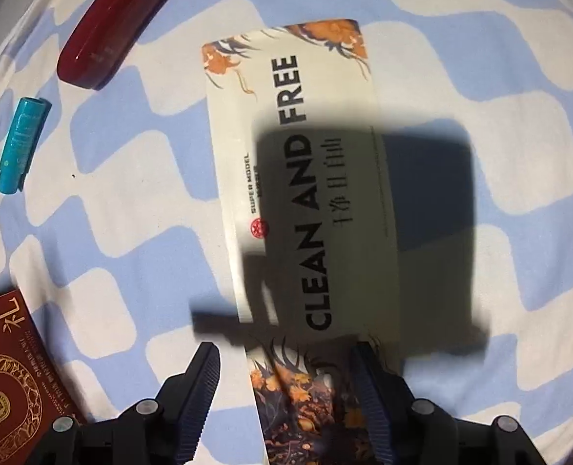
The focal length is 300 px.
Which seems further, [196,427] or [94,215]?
[94,215]

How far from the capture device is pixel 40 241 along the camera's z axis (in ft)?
0.568

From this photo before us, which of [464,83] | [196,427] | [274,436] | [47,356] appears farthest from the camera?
[47,356]

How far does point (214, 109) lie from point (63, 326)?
0.628 ft

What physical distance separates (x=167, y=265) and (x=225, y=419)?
0.100m

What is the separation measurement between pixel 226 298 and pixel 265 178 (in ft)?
0.201

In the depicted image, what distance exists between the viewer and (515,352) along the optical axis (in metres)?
0.118

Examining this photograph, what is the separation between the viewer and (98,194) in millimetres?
156

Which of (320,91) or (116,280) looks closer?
(320,91)

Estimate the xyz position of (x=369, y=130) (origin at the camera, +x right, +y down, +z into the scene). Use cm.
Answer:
(3.6, -4.6, 12.4)

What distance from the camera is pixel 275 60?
128mm

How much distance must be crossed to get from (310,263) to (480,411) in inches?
5.27

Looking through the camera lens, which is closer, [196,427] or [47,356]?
[196,427]

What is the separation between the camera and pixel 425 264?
12.5 cm

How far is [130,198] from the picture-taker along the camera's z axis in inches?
5.97

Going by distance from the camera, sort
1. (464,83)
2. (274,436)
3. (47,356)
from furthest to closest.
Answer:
(47,356) → (274,436) → (464,83)

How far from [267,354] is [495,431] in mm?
113

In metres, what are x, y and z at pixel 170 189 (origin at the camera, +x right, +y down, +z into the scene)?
(-0.059, -0.023, 0.146)

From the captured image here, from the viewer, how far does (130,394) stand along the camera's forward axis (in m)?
0.169

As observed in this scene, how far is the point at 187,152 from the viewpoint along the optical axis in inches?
5.60

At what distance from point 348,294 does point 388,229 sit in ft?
0.113

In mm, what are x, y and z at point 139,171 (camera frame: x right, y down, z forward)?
(-79, -35, 149)

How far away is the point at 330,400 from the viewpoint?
0.453 feet
